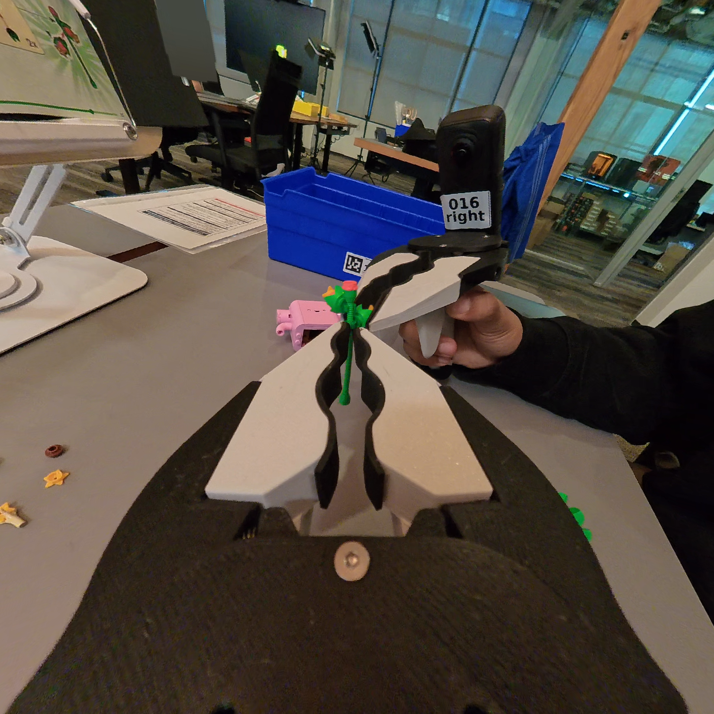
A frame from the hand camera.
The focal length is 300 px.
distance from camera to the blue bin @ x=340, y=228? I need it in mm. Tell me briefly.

Maybe 392 millimeters.

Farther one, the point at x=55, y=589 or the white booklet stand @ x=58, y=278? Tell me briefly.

It's the white booklet stand @ x=58, y=278.

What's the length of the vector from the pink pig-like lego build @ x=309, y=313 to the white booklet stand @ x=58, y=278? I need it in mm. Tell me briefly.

The distance is about 250 millimeters.

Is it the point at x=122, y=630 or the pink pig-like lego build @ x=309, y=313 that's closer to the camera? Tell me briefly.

The point at x=122, y=630 sits closer.

